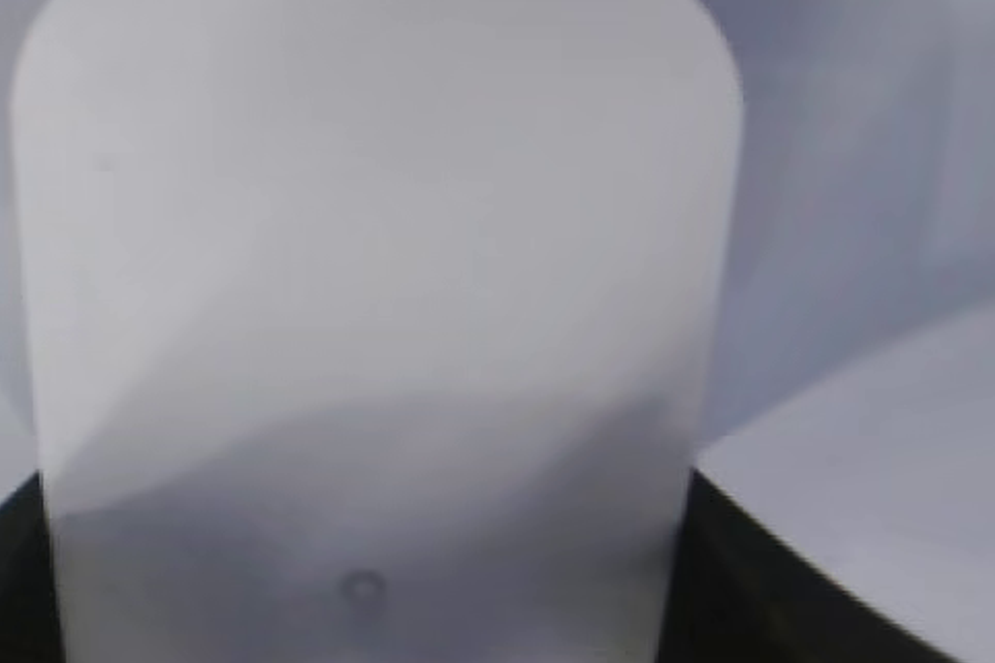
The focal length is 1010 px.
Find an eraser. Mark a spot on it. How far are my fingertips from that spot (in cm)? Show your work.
Where the fingertips would meet: at (358, 511), depth ≈ 12.1 cm
Eraser: at (374, 358), depth ≈ 9.1 cm
Forward = object depth - fingertip depth = 9.1 - 12.1 = -3.0 cm
Right of the fingertips ≈ 0.2 cm
Down from the fingertips ≈ -2.0 cm
Straight-line distance = √(forward² + right² + down²) = √((-3.0)² + 0.2² + (-2.0)²) = 3.6 cm
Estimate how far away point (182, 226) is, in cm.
8.6
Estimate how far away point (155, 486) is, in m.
0.095
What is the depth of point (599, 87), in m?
0.083
